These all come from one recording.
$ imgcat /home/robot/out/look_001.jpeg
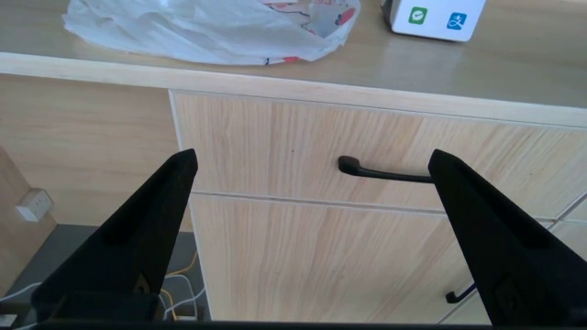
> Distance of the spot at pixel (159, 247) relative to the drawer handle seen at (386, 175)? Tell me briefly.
Best guess: 26.7 cm.
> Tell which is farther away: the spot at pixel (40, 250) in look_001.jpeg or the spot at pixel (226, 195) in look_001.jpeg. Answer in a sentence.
The spot at pixel (40, 250) in look_001.jpeg is more distant.
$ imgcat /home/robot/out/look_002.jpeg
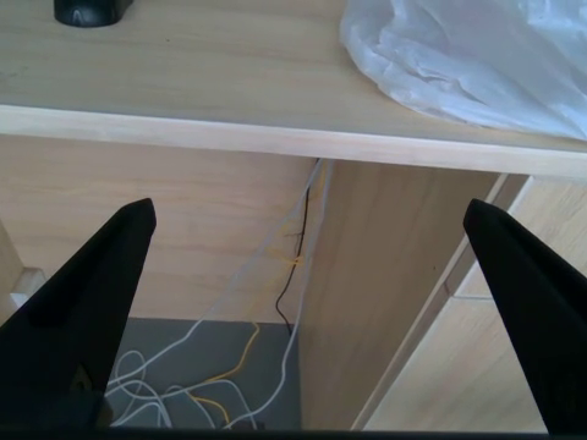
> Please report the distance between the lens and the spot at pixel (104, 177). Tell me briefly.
79.8 cm from the camera.
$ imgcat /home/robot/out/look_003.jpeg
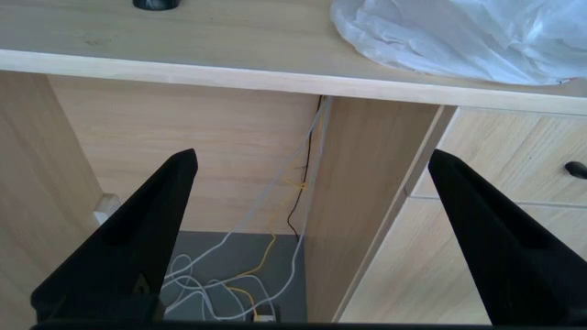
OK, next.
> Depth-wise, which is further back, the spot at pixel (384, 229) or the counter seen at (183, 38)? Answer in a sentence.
The spot at pixel (384, 229) is more distant.
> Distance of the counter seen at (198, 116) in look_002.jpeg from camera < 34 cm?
yep
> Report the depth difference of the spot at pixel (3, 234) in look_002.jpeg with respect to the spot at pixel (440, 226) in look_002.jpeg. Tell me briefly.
About 49.0 cm further away.
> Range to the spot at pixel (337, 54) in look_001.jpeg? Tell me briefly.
Approximately 28.4 cm.
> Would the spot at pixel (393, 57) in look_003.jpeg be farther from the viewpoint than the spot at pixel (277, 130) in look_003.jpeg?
nope
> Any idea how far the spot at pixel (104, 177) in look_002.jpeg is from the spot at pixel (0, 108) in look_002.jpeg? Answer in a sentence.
The distance is about 61.0 cm.
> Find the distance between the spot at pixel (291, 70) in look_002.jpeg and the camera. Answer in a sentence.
The spot at pixel (291, 70) in look_002.jpeg sits about 29.1 cm away.
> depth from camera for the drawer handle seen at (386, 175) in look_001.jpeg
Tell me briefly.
Depth: 31.5 cm.
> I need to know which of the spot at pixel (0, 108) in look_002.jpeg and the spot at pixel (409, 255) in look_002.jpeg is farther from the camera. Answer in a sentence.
I think the spot at pixel (409, 255) in look_002.jpeg.
